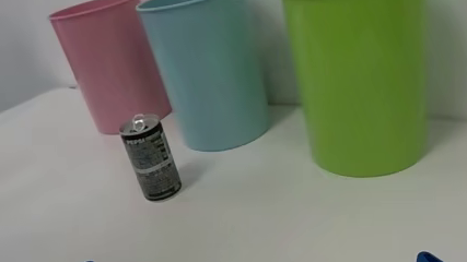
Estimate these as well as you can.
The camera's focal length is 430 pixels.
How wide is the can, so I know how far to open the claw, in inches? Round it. 2
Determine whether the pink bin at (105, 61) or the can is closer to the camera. can
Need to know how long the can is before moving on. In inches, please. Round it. 5
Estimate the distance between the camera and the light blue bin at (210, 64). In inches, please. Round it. 23
